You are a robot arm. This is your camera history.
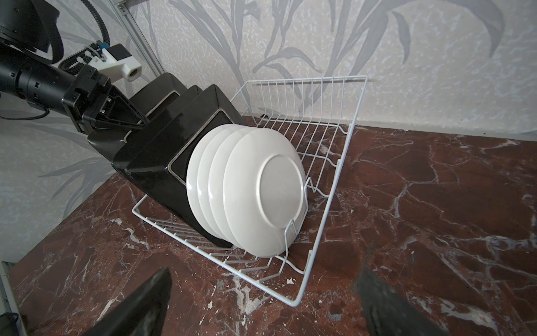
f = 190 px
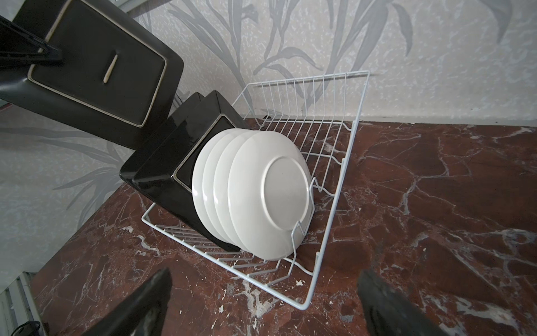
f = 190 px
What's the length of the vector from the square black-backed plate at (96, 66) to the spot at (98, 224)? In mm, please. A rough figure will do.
507 millimeters
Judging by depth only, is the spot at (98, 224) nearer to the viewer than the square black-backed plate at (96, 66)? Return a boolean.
false
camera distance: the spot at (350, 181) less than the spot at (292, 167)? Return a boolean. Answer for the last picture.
false
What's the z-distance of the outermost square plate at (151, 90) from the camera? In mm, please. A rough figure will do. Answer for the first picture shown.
362 millimeters
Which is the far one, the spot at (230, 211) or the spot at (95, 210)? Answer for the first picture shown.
the spot at (95, 210)
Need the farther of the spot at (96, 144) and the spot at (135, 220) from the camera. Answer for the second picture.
the spot at (96, 144)
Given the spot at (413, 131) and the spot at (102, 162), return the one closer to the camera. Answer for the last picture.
the spot at (413, 131)
